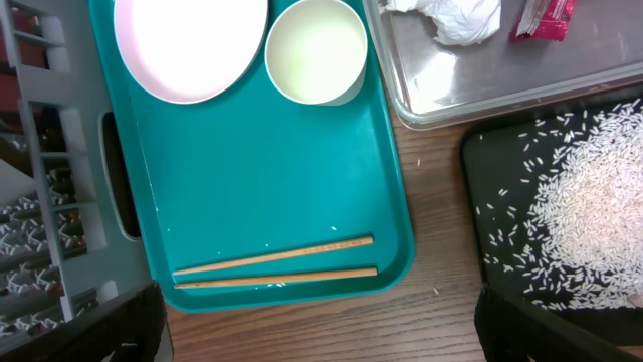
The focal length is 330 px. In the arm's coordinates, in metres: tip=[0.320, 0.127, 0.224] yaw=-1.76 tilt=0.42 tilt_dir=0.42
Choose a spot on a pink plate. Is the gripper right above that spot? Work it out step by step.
Pink plate: pixel (188, 40)
Spot straight below the gripper: (378, 195)
Error right in the picture ≈ -0.208 m
Error up in the picture ≈ 0.162 m
Picture right, in the arm's axes = (cos(yaw), sin(yaw)) = (cos(-1.76), sin(-1.76)) = (-0.188, -0.982)
Picture up, in the arm's axes = (-sin(yaw), cos(yaw)) = (0.982, -0.188)
Move = error right * picture right + error up * picture up = -0.208 * (-0.188, -0.982) + 0.162 * (0.982, -0.188) = (0.198, 0.174) m
Target = tip + move = (0.320, 0.127) + (0.198, 0.174) = (0.518, 0.301) m
Length of the move = sqrt(0.198^2 + 0.174^2) = 0.264 m
Lined up (within 0.02 m)? 0.264 >= 0.02, so no
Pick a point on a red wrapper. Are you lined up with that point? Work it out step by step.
Red wrapper: pixel (544, 24)
Spot straight below the gripper: (378, 195)
Error right in the picture ≈ 0.117 m
Error up in the picture ≈ 0.133 m
Picture right, in the arm's axes = (cos(yaw), sin(yaw)) = (cos(-1.76), sin(-1.76)) = (-0.188, -0.982)
Picture up, in the arm's axes = (-sin(yaw), cos(yaw)) = (0.982, -0.188)
Move = error right * picture right + error up * picture up = 0.117 * (-0.188, -0.982) + 0.133 * (0.982, -0.188) = (0.109, -0.140) m
Target = tip + move = (0.320, 0.127) + (0.109, -0.140) = (0.429, -0.013) m
Length of the move = sqrt(0.109^2 + (-0.140)^2) = 0.177 m
Lined up (within 0.02 m)? 0.177 >= 0.02, so no
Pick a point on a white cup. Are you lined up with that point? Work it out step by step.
White cup: pixel (315, 43)
Spot straight below the gripper: (378, 195)
Error right in the picture ≈ -0.043 m
Error up in the picture ≈ 0.122 m
Picture right, in the arm's axes = (cos(yaw), sin(yaw)) = (cos(-1.76), sin(-1.76)) = (-0.188, -0.982)
Picture up, in the arm's axes = (-sin(yaw), cos(yaw)) = (0.982, -0.188)
Move = error right * picture right + error up * picture up = -0.043 * (-0.188, -0.982) + 0.122 * (0.982, -0.188) = (0.128, 0.019) m
Target = tip + move = (0.320, 0.127) + (0.128, 0.019) = (0.448, 0.146) m
Length of the move = sqrt(0.128^2 + 0.019^2) = 0.129 m
Lined up (within 0.02 m)? 0.129 >= 0.02, so no
